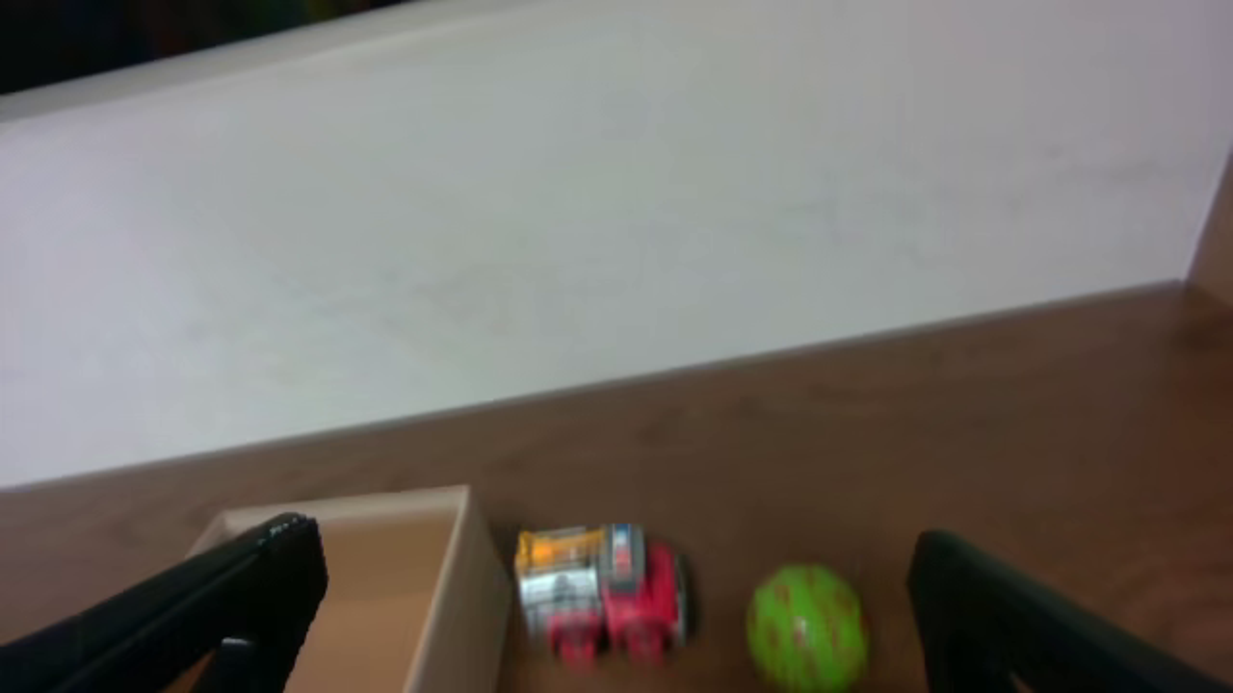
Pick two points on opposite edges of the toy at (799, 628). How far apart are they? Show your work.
Real size ≈ 6.2 cm
Edges: (748, 628), (865, 628)
Apparent size = 865 − 748 = 117 px
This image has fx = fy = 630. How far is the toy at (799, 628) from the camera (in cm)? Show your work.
Distance = focal length × real size / apparent size = 630 × 6.2 / 117 = 33.4 cm
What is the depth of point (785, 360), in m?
0.62
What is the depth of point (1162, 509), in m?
0.41
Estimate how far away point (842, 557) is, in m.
0.42
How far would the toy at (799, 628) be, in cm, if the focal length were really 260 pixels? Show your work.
Distance = focal length × real size / apparent size = 260 × 6.2 / 117 = 13.8 cm
